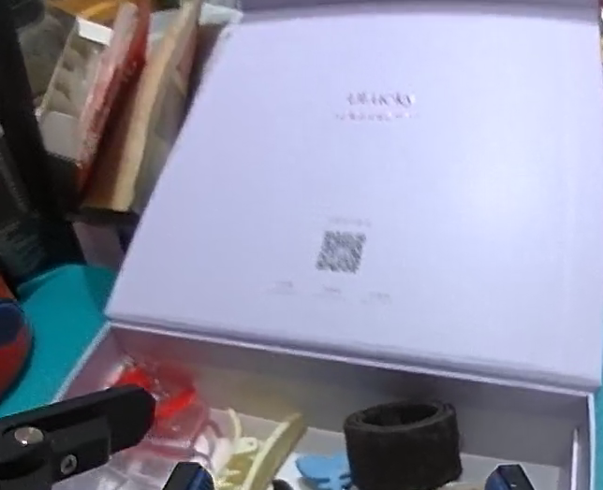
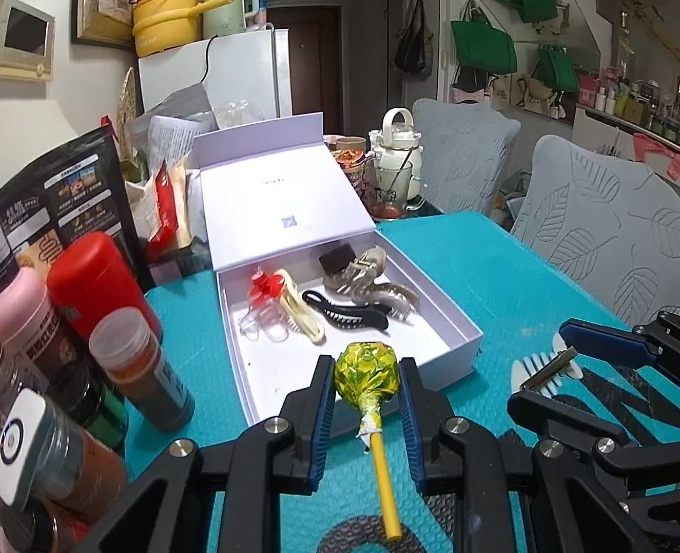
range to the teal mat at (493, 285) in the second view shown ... 404mm.
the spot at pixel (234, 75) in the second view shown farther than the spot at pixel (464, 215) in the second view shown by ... 279mm.
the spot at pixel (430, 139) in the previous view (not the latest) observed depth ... 261mm.
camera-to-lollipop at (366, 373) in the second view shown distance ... 102mm.
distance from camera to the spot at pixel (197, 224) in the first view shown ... 276mm.
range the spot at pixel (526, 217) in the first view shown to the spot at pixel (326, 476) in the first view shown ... 138mm.
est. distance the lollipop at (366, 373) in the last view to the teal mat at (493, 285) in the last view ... 366mm.
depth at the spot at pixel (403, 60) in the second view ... 1842mm.
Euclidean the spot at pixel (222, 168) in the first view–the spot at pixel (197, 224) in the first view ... 34mm.
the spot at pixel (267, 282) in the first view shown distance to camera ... 248mm.
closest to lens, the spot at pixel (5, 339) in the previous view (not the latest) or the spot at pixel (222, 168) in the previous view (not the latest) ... The spot at pixel (5, 339) in the previous view (not the latest).
